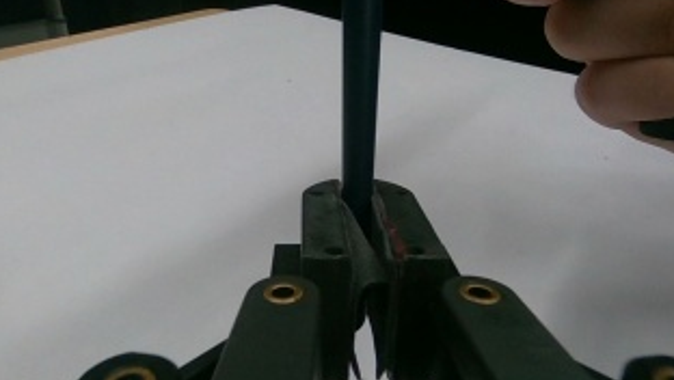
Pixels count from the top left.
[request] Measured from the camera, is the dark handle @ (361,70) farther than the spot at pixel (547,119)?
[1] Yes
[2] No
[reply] 2
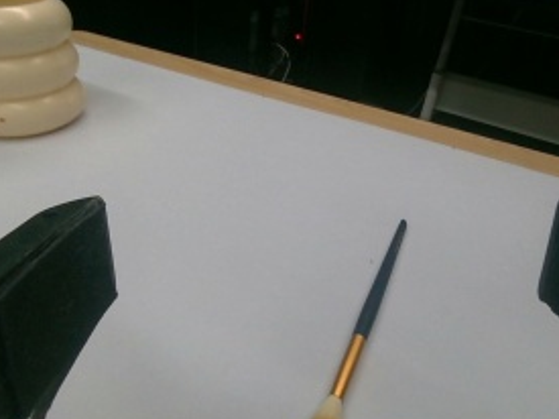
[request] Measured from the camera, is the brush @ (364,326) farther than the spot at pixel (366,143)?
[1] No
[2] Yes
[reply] 1
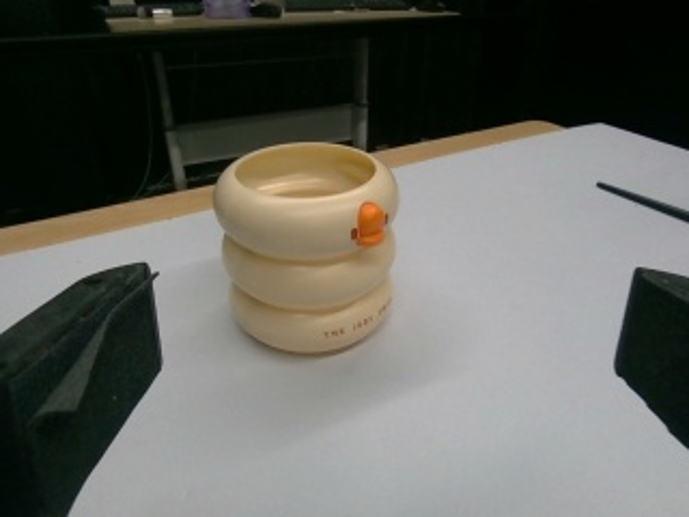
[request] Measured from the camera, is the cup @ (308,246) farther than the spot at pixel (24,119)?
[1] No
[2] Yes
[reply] 1
